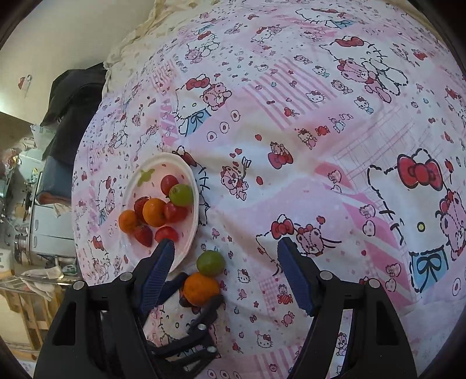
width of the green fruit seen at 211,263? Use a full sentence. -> The true width of the green fruit seen at 211,263 is 1.3 inches.
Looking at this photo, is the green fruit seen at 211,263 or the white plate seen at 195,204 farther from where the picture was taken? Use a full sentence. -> Of the green fruit seen at 211,263 and the white plate seen at 195,204, the one with the larger depth is the white plate.
